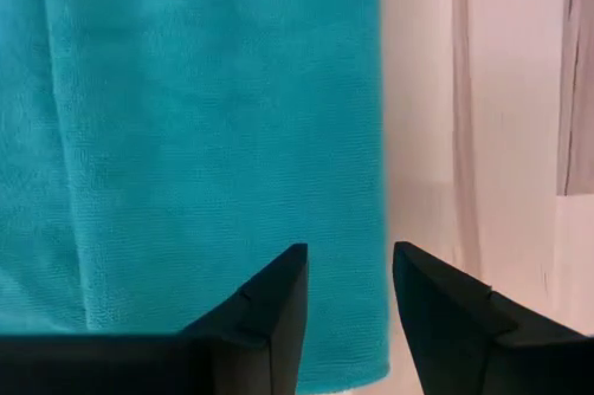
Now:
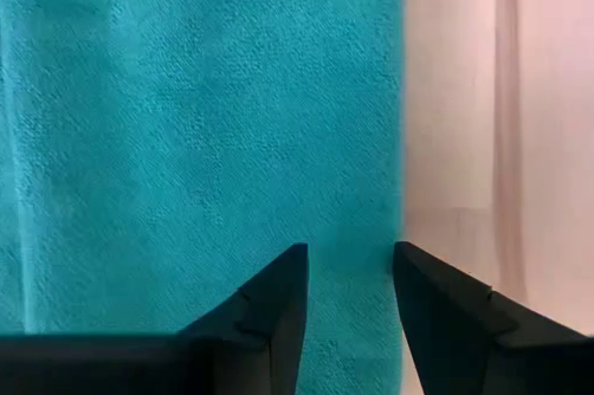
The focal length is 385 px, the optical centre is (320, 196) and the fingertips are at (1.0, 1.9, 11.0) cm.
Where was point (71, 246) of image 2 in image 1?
[116, 234]
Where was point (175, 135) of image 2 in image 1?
[200, 137]
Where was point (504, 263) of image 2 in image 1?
[463, 228]
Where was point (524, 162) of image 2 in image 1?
[476, 145]
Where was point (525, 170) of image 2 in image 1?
[477, 151]
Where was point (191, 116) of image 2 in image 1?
[213, 121]
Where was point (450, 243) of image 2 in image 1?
[422, 212]
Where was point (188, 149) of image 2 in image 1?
[210, 149]
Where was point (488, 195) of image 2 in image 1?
[450, 171]
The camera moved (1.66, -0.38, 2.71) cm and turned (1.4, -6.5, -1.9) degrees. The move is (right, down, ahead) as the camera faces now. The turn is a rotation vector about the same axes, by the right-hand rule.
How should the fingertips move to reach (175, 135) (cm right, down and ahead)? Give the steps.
Match in image 1: (200, 137)
Lens distortion: small
Corrected for the turn = (200, 137) rotated by (-1.4, 6.5, 1.9) degrees = (249, 145)
Shift in x = 249 - 175 = 74 px
Pixels from centre = 249 - 320 = -71 px
Depth = (focal length * move right - pixels from centre * move ahead) / shift = (385 * 1.66 - (-71) * 2.71) / 74 = (639.1 - (-192.41)) / 74 = 831.51 / 74 = 11.2 cm
Right of the camera = (x - centre x) * depth / focal length = (175 - 320) * 11.2 / 385 = -4.2 cm
Down from the camera = (y - centre y) * depth / focal length = (135 - 196) * 11.2 / 385 = -1.8 cm
From the fingertips = (right, down, depth) - fingertips = (-4.2, -1.8, 11.2) - (1.0, 1.9, 11.0) = (-5.2, -3.7, 0.2) cm
Between the fingers? no
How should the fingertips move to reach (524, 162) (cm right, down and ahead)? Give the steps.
Match in image 1: (476, 145)
Lens distortion: small
Corrected for the turn = (476, 145) rotated by (-1.4, 6.5, 1.9) degrees = (531, 158)
Shift in x = 531 - 524 = 7 px, too small to triangulate
Depth: about 11.6 cm
Right of the camera = (x - centre x) * depth / focal length = (524 - 320) * 11.6 / 385 = 6.1 cm
Down from the camera = (y - centre y) * depth / focal length = (162 - 196) * 11.6 / 385 = -1.0 cm
From the fingertips = (right, down, depth) - fingertips = (6.1, -1.0, 11.6) - (1.0, 1.9, 11.0) = (5.1, -2.9, 0.6) cm
Between the fingers? no
